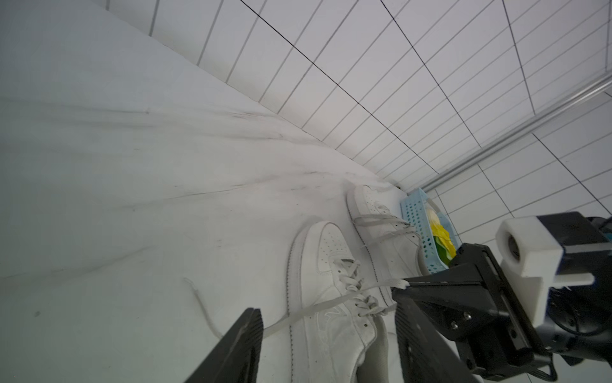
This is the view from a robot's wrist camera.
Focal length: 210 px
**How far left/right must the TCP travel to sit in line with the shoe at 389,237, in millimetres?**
150 millimetres right

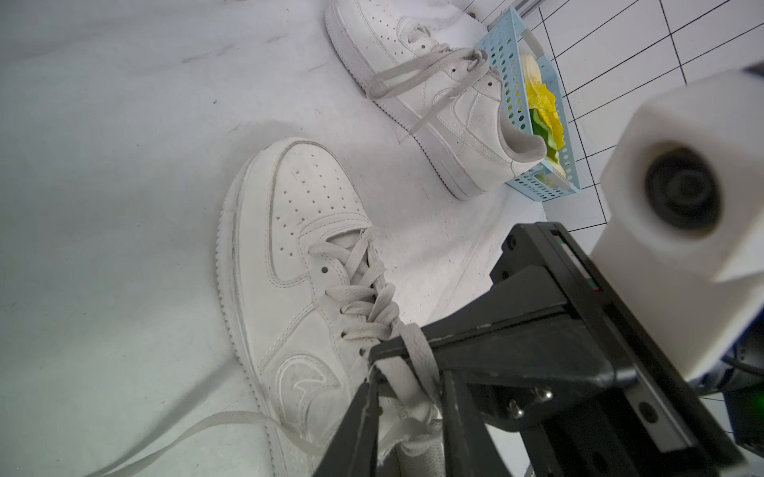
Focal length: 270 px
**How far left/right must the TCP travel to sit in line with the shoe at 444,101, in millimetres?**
52 millimetres right

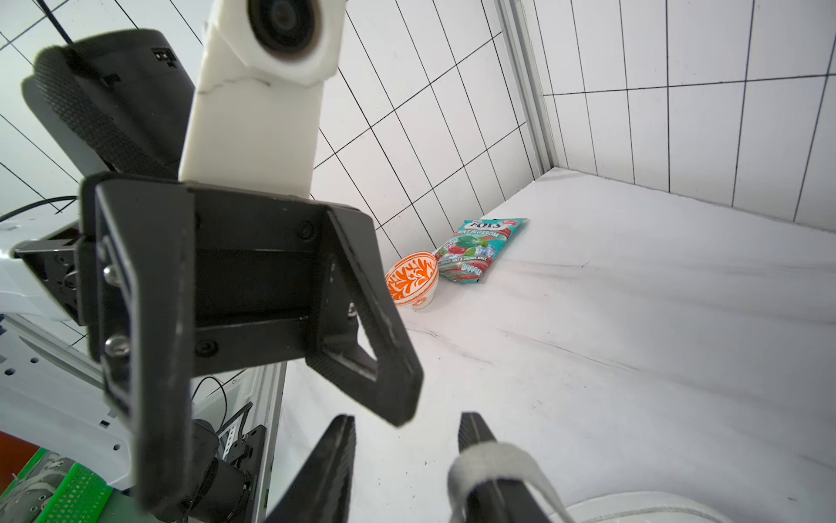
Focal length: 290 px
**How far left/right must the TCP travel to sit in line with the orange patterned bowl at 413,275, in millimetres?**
11 millimetres right

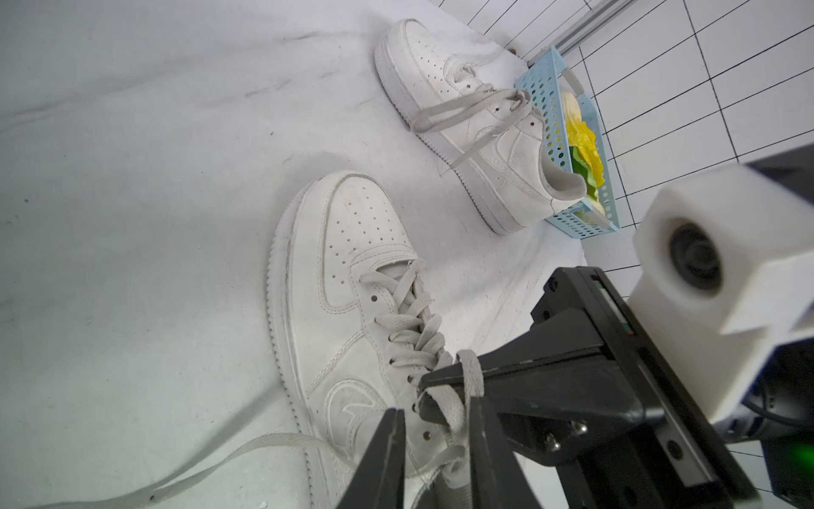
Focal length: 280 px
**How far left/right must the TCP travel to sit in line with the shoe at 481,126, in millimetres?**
66 millimetres right

